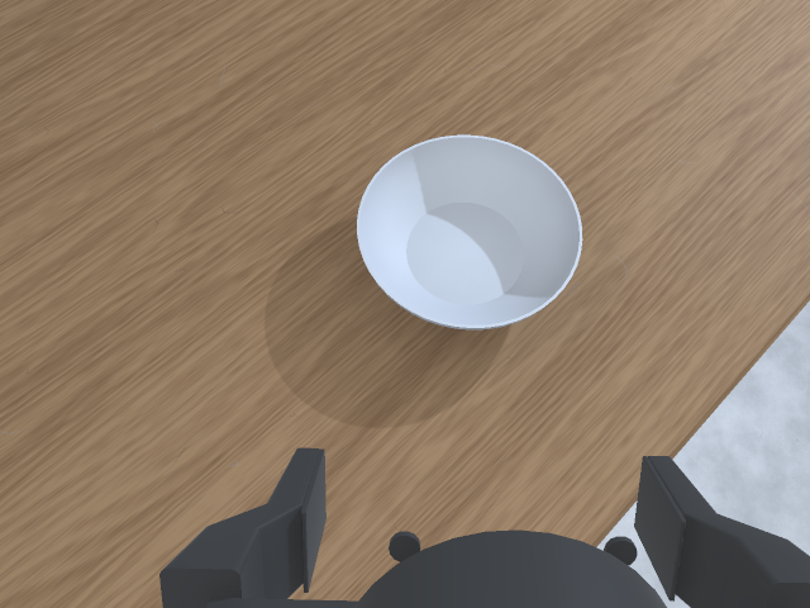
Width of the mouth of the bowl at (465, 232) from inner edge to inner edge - 8.5 cm
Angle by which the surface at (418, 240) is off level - 0°
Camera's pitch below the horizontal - 64°
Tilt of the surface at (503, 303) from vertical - 54°
